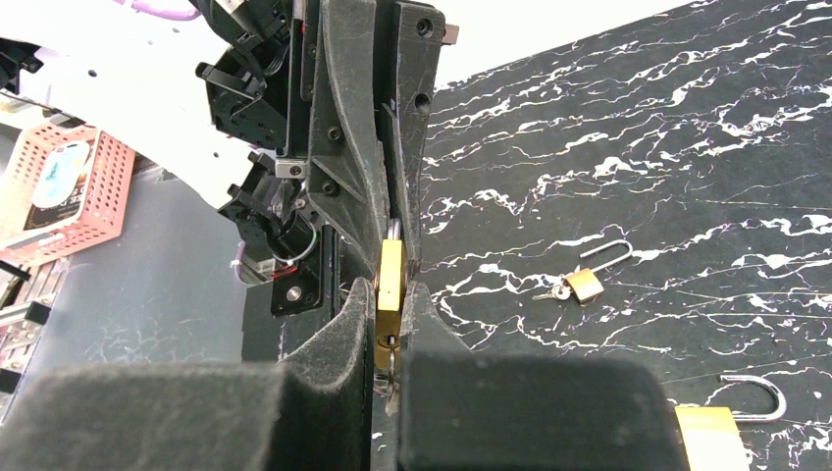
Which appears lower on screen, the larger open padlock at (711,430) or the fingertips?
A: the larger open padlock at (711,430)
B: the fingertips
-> A
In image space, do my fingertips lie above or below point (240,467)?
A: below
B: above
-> B
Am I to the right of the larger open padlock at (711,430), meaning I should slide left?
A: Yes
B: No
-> B
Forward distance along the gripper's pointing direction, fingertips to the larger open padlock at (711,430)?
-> 1.1 centimetres.
